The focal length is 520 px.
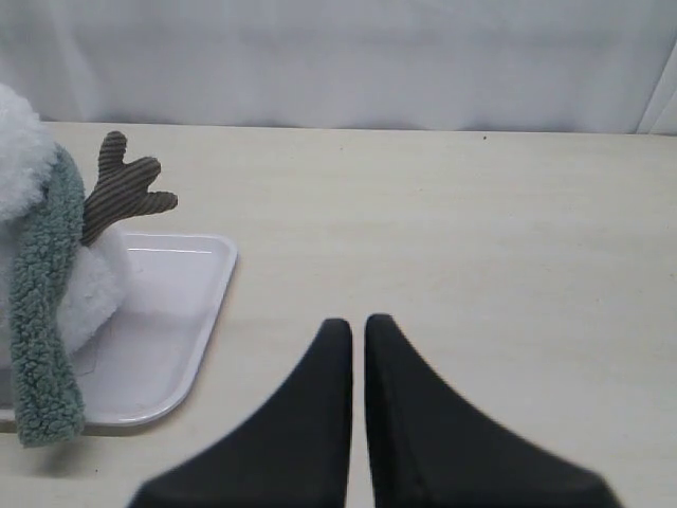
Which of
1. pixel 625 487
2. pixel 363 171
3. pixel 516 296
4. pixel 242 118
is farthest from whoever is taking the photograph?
pixel 242 118

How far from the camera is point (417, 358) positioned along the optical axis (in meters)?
0.09

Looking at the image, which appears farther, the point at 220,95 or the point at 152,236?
the point at 220,95

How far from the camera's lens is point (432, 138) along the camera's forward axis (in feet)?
2.29

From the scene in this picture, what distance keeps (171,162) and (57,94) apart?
228mm

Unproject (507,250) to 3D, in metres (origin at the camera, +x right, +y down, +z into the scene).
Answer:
(0.156, 0.017, 0.482)

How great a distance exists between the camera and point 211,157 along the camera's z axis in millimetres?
643

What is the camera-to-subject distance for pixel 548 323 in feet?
1.32

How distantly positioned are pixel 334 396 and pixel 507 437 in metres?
0.03

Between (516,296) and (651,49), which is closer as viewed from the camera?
(516,296)

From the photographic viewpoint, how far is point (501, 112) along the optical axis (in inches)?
27.64

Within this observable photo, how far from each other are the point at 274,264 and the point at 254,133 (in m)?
0.30

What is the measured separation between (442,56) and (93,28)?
439mm

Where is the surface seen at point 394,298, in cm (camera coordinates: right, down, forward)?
(4.6, 5.4, 42.2)

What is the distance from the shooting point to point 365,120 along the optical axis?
716mm

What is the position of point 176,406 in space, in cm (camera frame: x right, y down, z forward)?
(-10.3, 11.1, 33.4)

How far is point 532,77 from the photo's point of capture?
2.201 ft

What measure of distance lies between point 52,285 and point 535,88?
612 millimetres

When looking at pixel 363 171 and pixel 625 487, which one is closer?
pixel 625 487

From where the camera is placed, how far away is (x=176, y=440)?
313 mm

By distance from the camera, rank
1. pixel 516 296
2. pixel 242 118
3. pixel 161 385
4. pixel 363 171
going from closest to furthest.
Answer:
pixel 161 385 < pixel 516 296 < pixel 363 171 < pixel 242 118

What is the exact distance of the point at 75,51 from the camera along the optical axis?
2.229 ft

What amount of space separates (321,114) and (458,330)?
1.357ft
